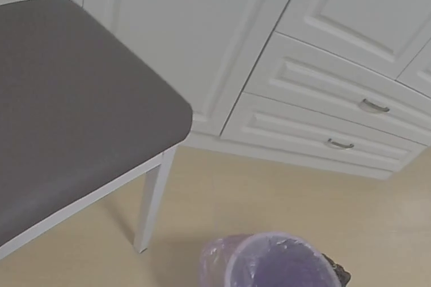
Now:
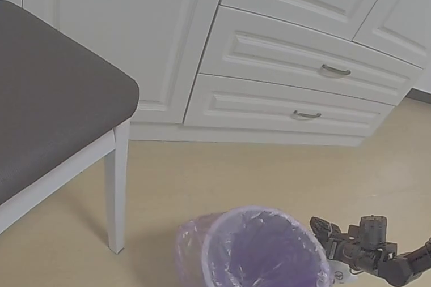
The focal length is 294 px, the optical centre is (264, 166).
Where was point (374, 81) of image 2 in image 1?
[410, 120]
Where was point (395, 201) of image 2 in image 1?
[412, 239]
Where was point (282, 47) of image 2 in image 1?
[327, 78]
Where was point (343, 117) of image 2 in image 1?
[375, 150]
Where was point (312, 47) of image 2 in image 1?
[356, 82]
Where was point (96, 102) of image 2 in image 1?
[153, 123]
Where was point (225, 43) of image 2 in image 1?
[274, 68]
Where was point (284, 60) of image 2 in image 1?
[327, 90]
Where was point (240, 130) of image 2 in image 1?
[273, 150]
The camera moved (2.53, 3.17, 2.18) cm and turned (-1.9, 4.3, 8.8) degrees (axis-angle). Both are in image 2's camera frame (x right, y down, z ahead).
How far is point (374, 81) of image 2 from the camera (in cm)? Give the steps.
In image 1: (410, 120)
Lens distortion: too large to triangulate
Depth by eye: about 94.8 cm
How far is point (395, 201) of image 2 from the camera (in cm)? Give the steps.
In image 1: (412, 239)
Lens distortion: too large to triangulate
Depth by eye: about 114.2 cm
